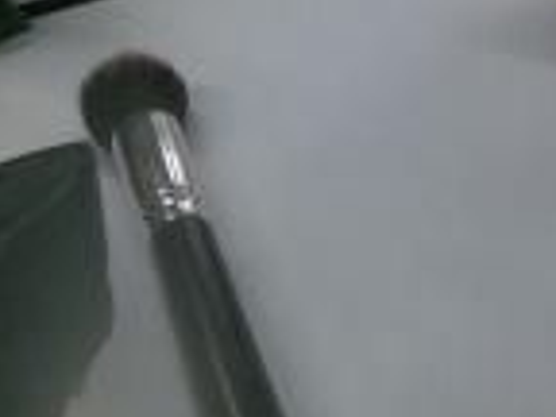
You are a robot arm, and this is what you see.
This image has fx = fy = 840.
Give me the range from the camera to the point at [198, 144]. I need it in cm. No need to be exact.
28

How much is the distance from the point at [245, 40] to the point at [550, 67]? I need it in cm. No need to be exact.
12

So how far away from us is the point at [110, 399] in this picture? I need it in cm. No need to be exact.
21

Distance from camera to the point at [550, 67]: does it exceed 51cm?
No

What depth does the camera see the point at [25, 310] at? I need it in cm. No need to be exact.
8

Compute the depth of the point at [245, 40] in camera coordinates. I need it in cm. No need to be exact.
33

